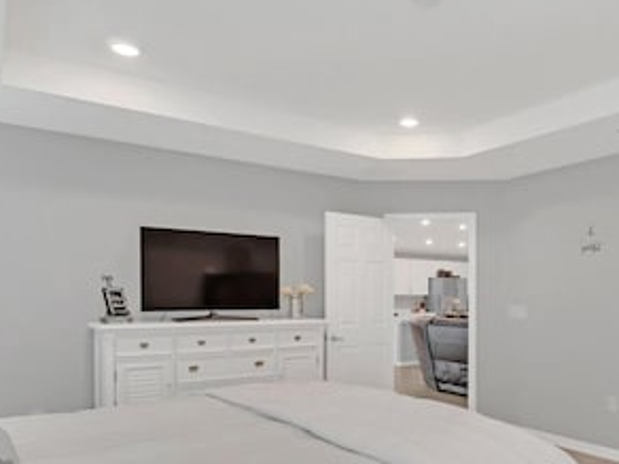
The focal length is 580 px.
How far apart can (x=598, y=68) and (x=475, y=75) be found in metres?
0.74

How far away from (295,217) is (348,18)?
253cm

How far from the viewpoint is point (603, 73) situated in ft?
11.3

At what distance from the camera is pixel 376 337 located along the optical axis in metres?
5.33

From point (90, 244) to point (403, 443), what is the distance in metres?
3.45

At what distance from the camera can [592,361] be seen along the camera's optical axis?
14.5 ft

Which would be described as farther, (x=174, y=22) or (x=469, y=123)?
(x=469, y=123)

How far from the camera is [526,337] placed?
16.7 feet

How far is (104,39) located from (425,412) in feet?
8.67

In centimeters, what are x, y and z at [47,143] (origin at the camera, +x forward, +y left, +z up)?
(458, 173, 57)

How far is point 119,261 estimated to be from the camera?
4.67 metres

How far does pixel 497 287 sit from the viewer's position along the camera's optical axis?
212 inches

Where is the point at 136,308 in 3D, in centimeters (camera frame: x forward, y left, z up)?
(468, 124, -60)

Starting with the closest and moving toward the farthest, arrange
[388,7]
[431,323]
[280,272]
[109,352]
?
[388,7], [109,352], [280,272], [431,323]

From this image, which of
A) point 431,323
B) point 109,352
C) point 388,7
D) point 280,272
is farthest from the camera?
point 431,323

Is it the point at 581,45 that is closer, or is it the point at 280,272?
the point at 581,45

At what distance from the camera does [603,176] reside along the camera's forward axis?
4.50m

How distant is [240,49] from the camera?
357 centimetres

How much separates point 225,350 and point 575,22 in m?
3.23

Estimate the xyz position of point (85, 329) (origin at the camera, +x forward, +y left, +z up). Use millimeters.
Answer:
(4518, 1540, -729)

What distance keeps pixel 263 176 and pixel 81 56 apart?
1817 mm

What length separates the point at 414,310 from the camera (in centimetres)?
1153

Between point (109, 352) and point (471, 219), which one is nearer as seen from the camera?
point (109, 352)
